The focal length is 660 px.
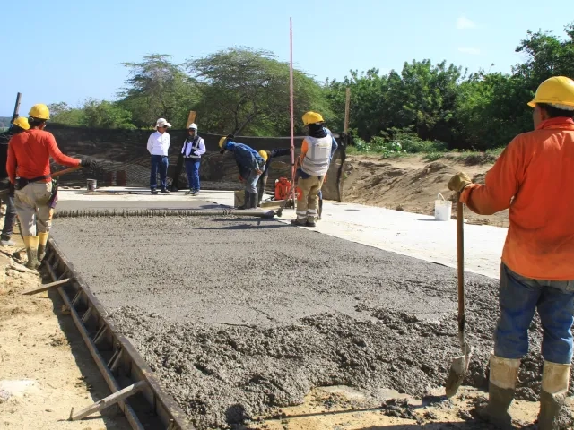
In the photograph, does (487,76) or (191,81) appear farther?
(191,81)

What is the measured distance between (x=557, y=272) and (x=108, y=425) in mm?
2221

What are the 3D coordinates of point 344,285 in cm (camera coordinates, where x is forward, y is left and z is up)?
(577, -50, -61)

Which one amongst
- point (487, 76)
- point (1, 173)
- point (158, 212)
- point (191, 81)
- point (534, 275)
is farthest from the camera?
point (191, 81)

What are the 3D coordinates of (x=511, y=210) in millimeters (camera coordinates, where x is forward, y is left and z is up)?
(3227, -1084, 20)

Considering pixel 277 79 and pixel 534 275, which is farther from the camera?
pixel 277 79

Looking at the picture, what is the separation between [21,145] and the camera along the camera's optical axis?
264 inches

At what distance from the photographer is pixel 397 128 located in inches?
900

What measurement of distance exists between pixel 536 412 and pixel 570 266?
2.80ft

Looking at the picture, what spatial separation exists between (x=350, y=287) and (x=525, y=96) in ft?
42.9

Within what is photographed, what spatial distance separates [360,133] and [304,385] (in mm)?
21405

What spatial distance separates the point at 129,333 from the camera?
13.7 ft

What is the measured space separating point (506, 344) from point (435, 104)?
805 inches

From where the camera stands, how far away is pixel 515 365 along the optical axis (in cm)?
318

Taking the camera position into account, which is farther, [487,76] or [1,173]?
[487,76]

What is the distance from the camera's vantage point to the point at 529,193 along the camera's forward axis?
10.2 ft

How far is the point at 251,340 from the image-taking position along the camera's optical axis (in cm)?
407

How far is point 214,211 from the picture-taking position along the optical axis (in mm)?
10318

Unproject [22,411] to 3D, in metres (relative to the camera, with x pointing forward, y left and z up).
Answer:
(3.29, 1.32, -0.98)

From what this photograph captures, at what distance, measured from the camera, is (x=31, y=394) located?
350 cm

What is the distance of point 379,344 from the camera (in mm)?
4085

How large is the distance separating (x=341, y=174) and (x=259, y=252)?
6.18m

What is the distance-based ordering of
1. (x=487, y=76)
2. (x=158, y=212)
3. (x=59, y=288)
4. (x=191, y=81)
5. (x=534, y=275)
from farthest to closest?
(x=191, y=81)
(x=487, y=76)
(x=158, y=212)
(x=59, y=288)
(x=534, y=275)
